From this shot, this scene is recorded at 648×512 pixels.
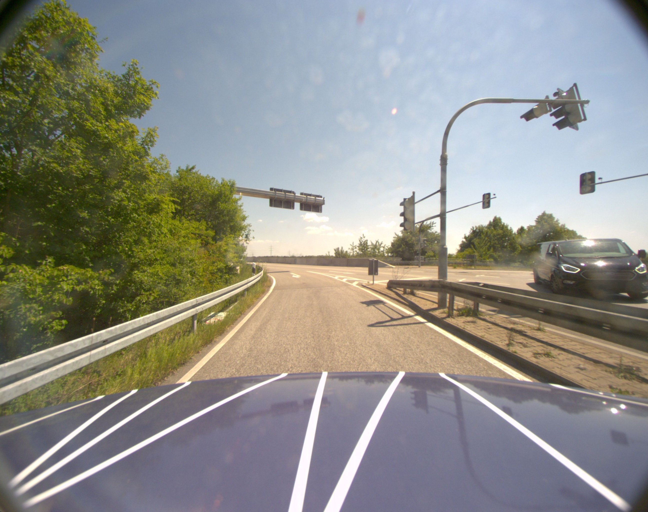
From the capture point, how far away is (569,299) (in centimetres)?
770

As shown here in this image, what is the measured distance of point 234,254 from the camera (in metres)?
13.6

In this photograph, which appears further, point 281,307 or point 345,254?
point 345,254

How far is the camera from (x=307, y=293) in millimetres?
10146

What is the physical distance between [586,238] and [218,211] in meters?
77.7

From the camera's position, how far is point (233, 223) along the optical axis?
46.8ft

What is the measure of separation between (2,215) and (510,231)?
154 ft

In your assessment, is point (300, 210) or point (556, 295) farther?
point (300, 210)

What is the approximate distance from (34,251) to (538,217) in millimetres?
46818

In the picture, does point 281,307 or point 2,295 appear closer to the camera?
point 2,295

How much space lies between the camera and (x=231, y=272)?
44.5ft

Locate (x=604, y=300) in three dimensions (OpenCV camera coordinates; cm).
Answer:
(903, 137, 736)

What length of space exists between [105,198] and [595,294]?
14.6m

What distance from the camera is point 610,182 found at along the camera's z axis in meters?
13.4

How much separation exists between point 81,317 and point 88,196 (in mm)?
2066

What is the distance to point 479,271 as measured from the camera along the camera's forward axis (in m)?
20.2

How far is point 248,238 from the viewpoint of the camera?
16.4 m

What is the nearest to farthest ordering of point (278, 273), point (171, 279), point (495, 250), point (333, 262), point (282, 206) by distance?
point (171, 279), point (278, 273), point (282, 206), point (333, 262), point (495, 250)

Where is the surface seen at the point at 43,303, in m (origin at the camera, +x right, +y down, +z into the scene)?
(-3.16, 0.51, 2.55)

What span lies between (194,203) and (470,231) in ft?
132

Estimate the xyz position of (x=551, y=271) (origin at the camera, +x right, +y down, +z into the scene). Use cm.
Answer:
(820, 47, 825)

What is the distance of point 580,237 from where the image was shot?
44.7m

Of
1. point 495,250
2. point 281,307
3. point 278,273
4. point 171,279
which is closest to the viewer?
point 171,279
